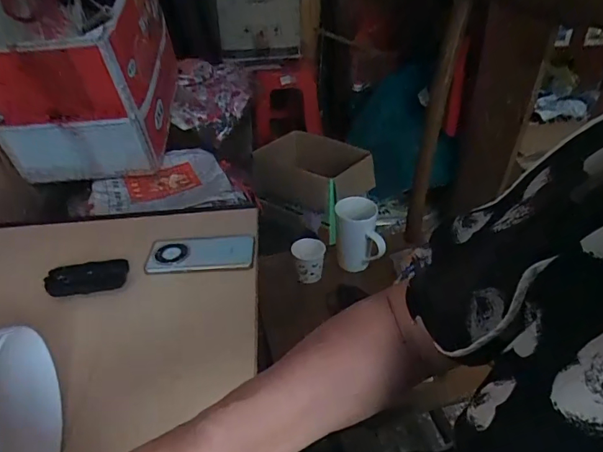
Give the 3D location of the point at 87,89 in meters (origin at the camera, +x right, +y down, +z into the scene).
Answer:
(-0.462, -0.294, 0.995)

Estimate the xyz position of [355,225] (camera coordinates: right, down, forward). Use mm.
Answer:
(111, 0, 936)

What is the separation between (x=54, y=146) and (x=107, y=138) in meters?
0.135

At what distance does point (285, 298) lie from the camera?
921 mm

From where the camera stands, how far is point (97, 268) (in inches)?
27.24

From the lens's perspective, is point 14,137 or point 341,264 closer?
point 341,264

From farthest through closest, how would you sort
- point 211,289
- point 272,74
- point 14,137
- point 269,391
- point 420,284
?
point 272,74, point 14,137, point 211,289, point 420,284, point 269,391

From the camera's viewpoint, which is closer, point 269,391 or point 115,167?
point 269,391

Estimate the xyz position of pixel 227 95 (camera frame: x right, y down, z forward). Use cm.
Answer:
(-25.0, -44.0, 155.4)

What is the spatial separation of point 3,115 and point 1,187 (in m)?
0.183

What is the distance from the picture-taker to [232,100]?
1583 mm

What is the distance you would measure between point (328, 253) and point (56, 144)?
0.739m

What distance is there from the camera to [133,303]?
66.1cm

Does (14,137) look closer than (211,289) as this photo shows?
No

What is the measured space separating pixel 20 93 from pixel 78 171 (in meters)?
0.253

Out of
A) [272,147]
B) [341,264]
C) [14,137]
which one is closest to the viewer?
[341,264]

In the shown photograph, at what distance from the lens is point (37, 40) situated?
39.05 inches

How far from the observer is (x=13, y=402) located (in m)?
0.420

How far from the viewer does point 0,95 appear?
40.56 inches

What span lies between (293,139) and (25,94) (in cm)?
96.5

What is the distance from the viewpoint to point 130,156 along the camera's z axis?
47.46 inches

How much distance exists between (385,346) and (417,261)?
0.237 feet

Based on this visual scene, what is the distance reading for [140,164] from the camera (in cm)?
123.5
